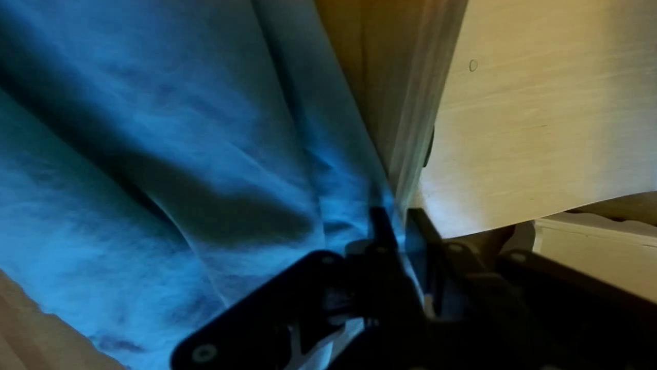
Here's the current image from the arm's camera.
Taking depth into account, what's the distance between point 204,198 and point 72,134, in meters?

0.055

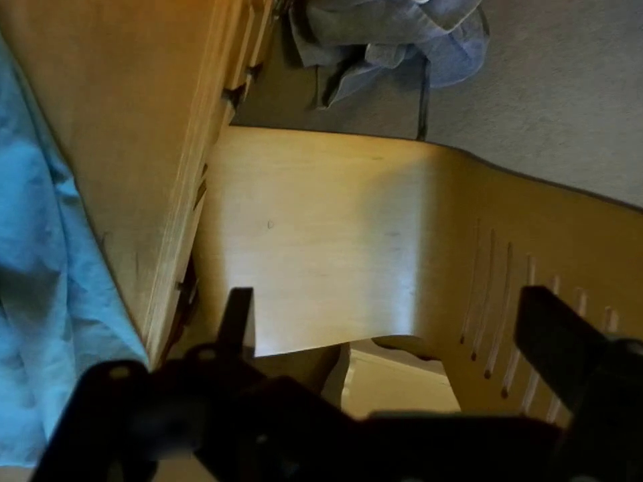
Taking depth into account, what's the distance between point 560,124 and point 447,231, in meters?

0.601

